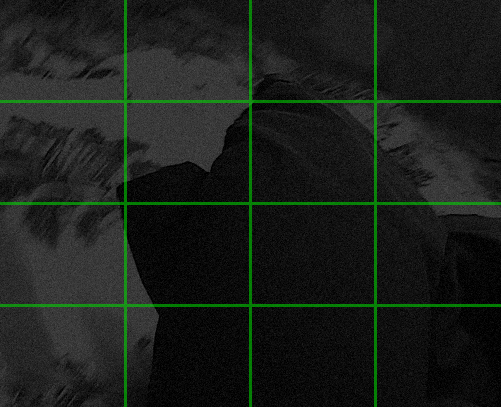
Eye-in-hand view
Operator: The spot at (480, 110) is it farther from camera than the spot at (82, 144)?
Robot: yes
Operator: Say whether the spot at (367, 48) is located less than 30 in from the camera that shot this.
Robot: no
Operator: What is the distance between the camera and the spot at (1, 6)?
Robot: 36.5 in
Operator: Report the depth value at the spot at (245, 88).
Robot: 26.3 in
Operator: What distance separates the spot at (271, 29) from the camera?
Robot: 51.3 in
